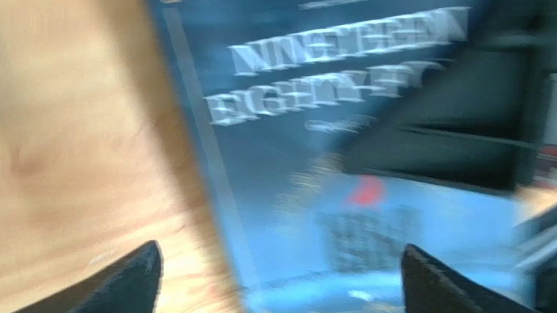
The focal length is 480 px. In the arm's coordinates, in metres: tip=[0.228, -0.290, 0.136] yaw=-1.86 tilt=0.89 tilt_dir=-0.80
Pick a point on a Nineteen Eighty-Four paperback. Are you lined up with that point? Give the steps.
Nineteen Eighty-Four paperback: pixel (291, 169)
Spot straight below the gripper: (162, 205)
Error right in the picture ~ 0.051 m
Error up in the picture ~ 0.020 m
Picture right, in the arm's axes = (cos(yaw), sin(yaw)) = (cos(-1.86), sin(-1.86)) = (-0.285, -0.958)
Picture up, in the arm's axes = (-sin(yaw), cos(yaw)) = (0.958, -0.285)
Move = error right * picture right + error up * picture up = 0.051 * (-0.285, -0.958) + 0.020 * (0.958, -0.285) = (0.005, -0.055) m
Target = tip + move = (0.228, -0.290) + (0.005, -0.055) = (0.233, -0.345) m
Length of the move = sqrt(0.005**2 + (-0.055)**2) = 0.055 m
Lined up (within 0.02 m)? 0.055 >= 0.02, so no
